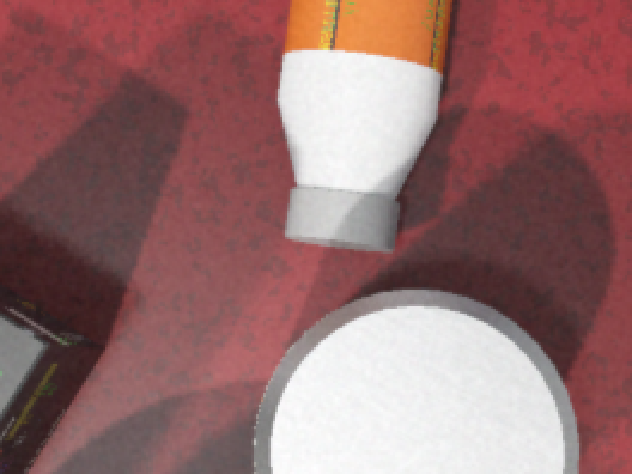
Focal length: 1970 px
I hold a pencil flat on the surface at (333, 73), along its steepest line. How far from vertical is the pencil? 69 degrees
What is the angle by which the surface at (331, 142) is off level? 28 degrees
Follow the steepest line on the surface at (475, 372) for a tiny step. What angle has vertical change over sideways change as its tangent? 0 degrees
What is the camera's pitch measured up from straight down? 4 degrees
